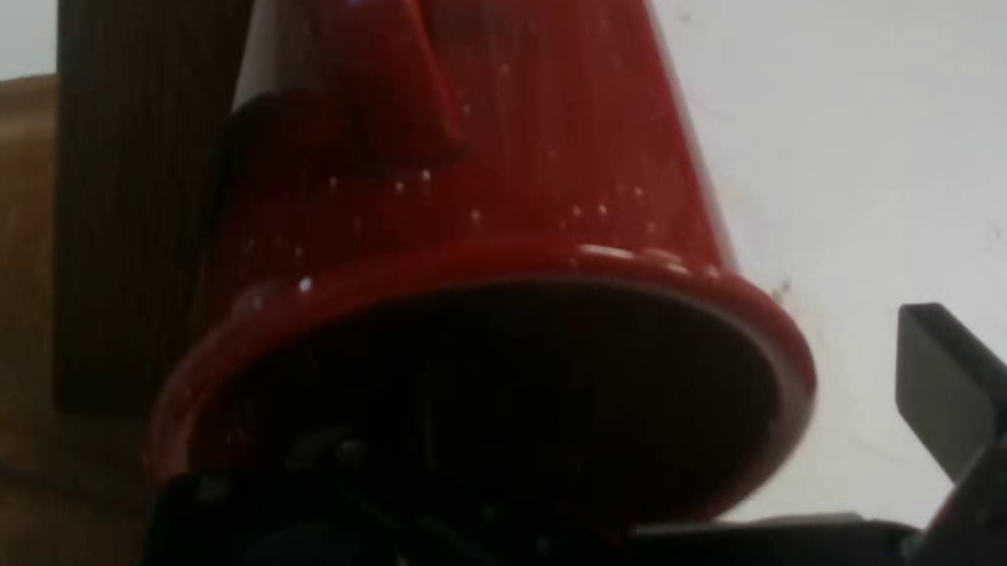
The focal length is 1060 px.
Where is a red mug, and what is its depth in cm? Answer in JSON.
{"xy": [471, 268], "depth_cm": 12.8}
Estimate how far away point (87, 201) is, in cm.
15.5
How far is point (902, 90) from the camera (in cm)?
39.0
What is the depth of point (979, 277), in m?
0.35
